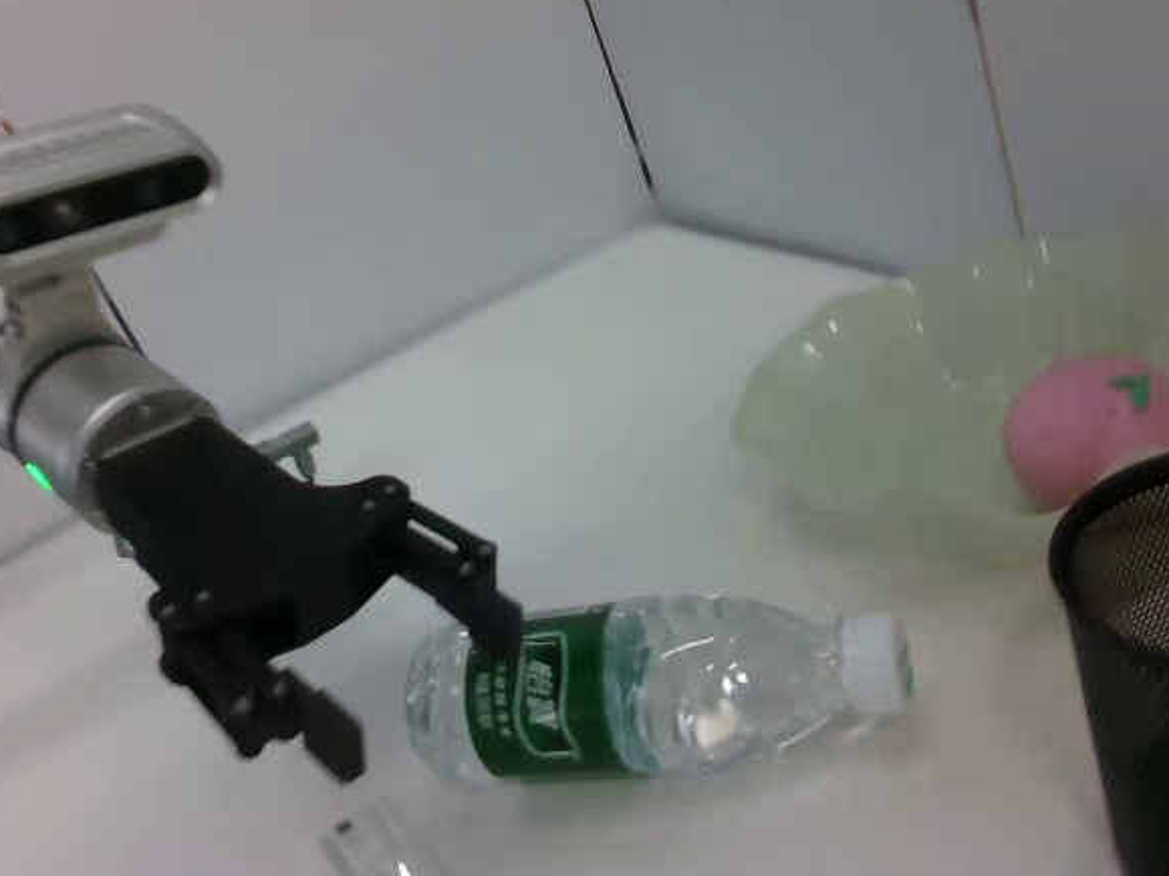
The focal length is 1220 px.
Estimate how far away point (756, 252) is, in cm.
83.7
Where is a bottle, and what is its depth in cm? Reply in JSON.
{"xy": [641, 685], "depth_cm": 41.1}
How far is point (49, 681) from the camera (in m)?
0.658
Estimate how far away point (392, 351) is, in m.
0.917
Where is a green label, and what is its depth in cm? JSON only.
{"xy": [539, 719], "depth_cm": 42.1}
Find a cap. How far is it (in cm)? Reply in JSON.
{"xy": [873, 643], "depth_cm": 39.8}
